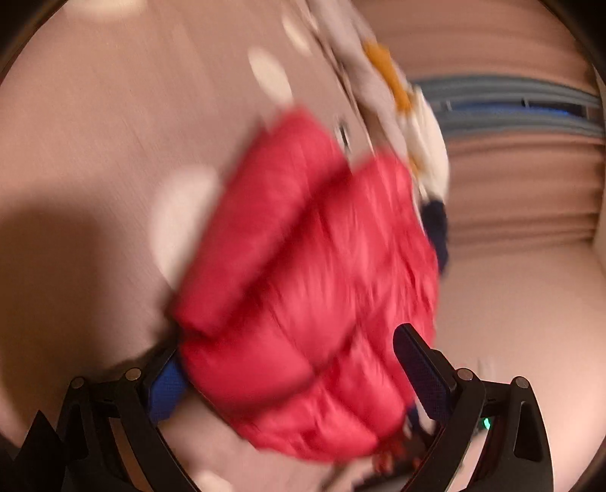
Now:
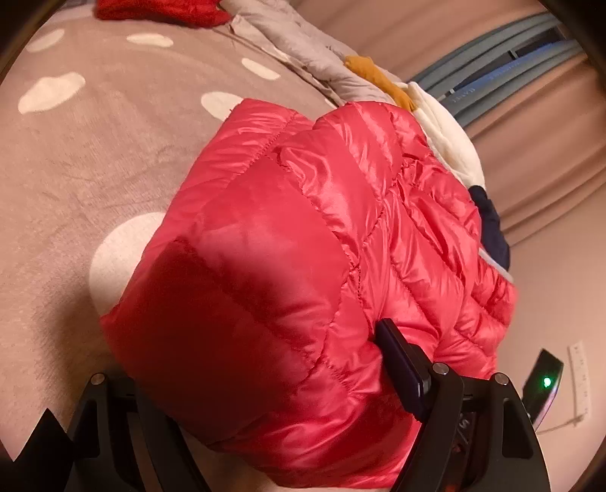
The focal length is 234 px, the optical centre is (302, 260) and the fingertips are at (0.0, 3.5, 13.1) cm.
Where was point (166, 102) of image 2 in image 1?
[221, 46]
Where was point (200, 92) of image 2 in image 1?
[247, 43]
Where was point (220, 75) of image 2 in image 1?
[265, 30]
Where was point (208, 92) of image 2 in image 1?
[253, 45]
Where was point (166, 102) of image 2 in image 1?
[221, 45]
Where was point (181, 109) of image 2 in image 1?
[231, 57]
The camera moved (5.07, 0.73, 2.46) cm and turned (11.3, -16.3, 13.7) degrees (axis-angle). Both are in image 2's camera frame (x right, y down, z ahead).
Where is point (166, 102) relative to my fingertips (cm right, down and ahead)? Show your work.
Match in image 1: (221, 46)
Lens distortion: large, but it mostly cancels out here
Corrected for the turn = (221, 46) rotated by (-11.3, 16.3, -13.7) degrees = (262, 142)
Shift in x = 262 - 166 = 96 px
Pixels from centre = 262 - 302 = -40 px
Depth = (focal length * move right - pixels from centre * move ahead) / shift = (234 * 5.07 - (-40) * 2.46) / 96 = (1186.38 - (-98.4)) / 96 = 1284.78 / 96 = 13.4 cm
Right of the camera ≈ -11.0 cm
Down from the camera ≈ -12.8 cm
From the fingertips = (right, down, depth) - fingertips = (-11.0, -12.8, 13.4) - (0.0, 3.5, 13.1) = (-11.0, -16.3, 0.3) cm
Is that point where the fingertips would close? no
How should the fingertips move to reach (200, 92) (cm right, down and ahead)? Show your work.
Match in image 1: (247, 43)
Lens distortion: large, but it mostly cancels out here
Corrected for the turn = (247, 43) rotated by (-11.3, 16.3, -13.7) degrees = (281, 131)
Shift in x = 281 - 200 = 81 px
Pixels from centre = 281 - 302 = -21 px
Depth = (focal length * move right - pixels from centre * move ahead) / shift = (234 * 5.07 - (-21) * 2.46) / 81 = (1186.38 - (-51.66)) / 81 = 1238.04 / 81 = 15.3 cm
Right of the camera ≈ -9.0 cm
Down from the camera ≈ -14.8 cm
From the fingertips = (right, down, depth) - fingertips = (-9.0, -14.8, 15.3) - (0.0, 3.5, 13.1) = (-9.0, -18.3, 2.2) cm
Is that point where the fingertips would close? no
